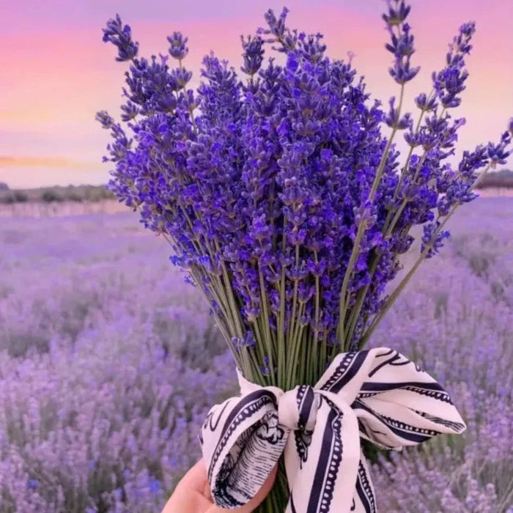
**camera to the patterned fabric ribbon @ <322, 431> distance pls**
0.626 metres

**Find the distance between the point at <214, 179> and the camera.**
0.610 metres

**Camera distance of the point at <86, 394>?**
0.890 metres

